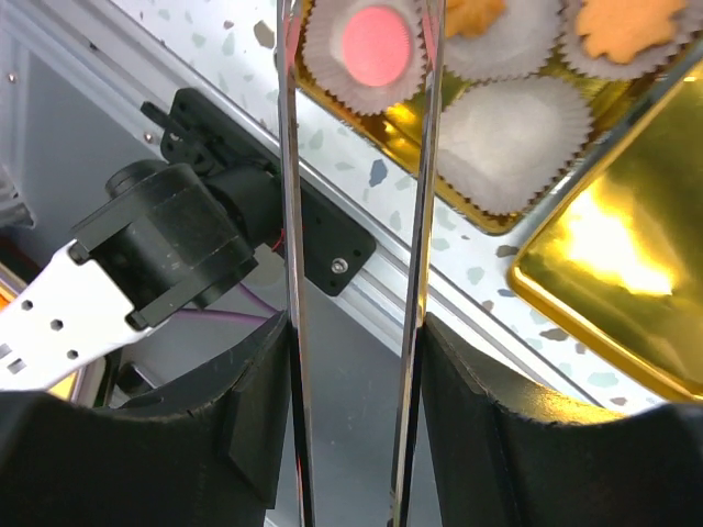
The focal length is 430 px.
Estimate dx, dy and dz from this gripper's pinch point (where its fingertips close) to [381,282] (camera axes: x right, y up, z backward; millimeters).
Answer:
(19, 8, -205)

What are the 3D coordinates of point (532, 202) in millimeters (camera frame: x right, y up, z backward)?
(97, 38, -242)

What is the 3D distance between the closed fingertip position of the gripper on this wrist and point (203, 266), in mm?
120

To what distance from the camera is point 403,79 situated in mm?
249

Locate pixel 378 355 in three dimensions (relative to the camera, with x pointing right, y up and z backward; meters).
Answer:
(0.016, -0.077, -0.391)

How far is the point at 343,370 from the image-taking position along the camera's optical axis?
16.42 inches

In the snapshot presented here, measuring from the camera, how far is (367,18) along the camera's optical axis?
245mm

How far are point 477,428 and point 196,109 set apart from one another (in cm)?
33.3

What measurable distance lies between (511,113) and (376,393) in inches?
10.98

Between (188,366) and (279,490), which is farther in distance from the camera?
(279,490)

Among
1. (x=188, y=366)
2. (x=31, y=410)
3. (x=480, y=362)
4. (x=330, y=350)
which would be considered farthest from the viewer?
(x=188, y=366)

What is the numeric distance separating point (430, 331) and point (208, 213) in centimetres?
16.3

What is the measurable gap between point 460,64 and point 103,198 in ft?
1.256

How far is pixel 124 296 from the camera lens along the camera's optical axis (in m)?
0.226

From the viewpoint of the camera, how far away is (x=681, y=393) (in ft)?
0.964

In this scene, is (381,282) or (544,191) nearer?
(544,191)

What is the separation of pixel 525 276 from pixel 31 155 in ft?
1.663

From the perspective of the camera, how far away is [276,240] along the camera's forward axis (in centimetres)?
35.9

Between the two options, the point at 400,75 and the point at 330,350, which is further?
the point at 330,350

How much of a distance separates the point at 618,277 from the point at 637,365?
0.069 m

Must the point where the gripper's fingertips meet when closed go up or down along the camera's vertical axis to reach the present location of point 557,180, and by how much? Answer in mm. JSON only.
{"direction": "up", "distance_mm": 66}

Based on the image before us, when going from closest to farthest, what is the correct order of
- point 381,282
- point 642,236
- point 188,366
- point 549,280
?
point 642,236, point 549,280, point 381,282, point 188,366

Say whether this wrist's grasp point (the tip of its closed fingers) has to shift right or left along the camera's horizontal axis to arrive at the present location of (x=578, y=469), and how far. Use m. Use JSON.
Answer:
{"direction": "right", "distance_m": 0.026}

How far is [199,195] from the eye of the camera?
0.795ft

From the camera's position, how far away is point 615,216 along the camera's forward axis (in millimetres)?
261

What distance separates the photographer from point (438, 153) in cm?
26.6

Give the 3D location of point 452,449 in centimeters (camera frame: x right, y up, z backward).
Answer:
(2.1, -4.1, -9.8)
